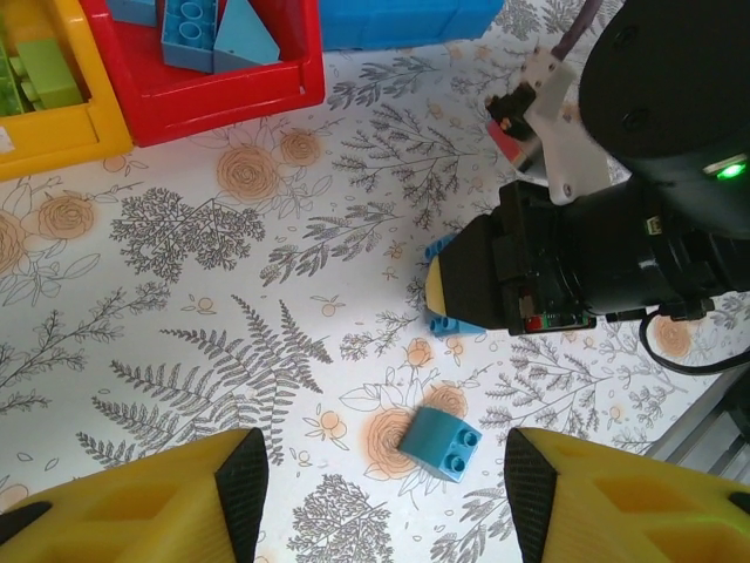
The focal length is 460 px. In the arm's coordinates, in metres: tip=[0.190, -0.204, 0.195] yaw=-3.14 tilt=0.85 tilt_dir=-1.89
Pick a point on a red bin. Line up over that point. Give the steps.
Red bin: at (168, 102)
Where the gripper would land: (278, 447)
Offset right in the image ≈ -0.077 m
Offset up in the image ≈ 0.179 m
Image right, in the arm's axes = (cos(yaw), sin(yaw)) = (cos(-3.14), sin(-3.14)) = (-1.000, -0.002)
Image up, in the arm's axes = (-sin(yaw), cos(yaw)) = (0.002, -1.000)
Move = offset right * image right + offset up * image up = -0.077 * (-1.000, -0.002) + 0.179 * (0.002, -1.000) = (0.077, -0.179) m
Target = tip + move = (0.190, -0.204) + (0.077, -0.179) = (0.267, -0.383) m
Distance to move = sqrt(0.077^2 + (-0.179)^2) = 0.195 m
Lined up before the move (within 0.02 m)? 0.195 >= 0.02, so no
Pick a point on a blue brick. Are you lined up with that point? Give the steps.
Blue brick: at (438, 440)
Where the gripper would land: (278, 447)
Offset right in the image ≈ 0.089 m
Offset up in the image ≈ 0.004 m
Image right, in the arm's axes = (cos(yaw), sin(yaw)) = (cos(-3.14), sin(-3.14)) = (-1.000, -0.002)
Image up, in the arm's axes = (-sin(yaw), cos(yaw)) = (0.002, -1.000)
Move = offset right * image right + offset up * image up = 0.089 * (-1.000, -0.002) + 0.004 * (0.002, -1.000) = (-0.089, -0.004) m
Target = tip + move = (0.190, -0.204) + (-0.089, -0.004) = (0.101, -0.208) m
Distance to move = sqrt((-0.089)^2 + (-0.004)^2) = 0.089 m
Lined up (within 0.02 m)? 0.089 >= 0.02, so no
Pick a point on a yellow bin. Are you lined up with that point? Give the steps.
Yellow bin: at (45, 140)
Where the gripper would land: (278, 447)
Offset right in the image ≈ -0.130 m
Offset up in the image ≈ 0.146 m
Image right, in the arm's axes = (cos(yaw), sin(yaw)) = (cos(-3.14), sin(-3.14)) = (-1.000, -0.002)
Image up, in the arm's axes = (-sin(yaw), cos(yaw)) = (0.002, -1.000)
Move = offset right * image right + offset up * image up = -0.130 * (-1.000, -0.002) + 0.146 * (0.002, -1.000) = (0.130, -0.146) m
Target = tip + move = (0.190, -0.204) + (0.130, -0.146) = (0.320, -0.350) m
Distance to move = sqrt(0.130^2 + (-0.146)^2) = 0.195 m
Lined up (within 0.02 m)? 0.195 >= 0.02, so no
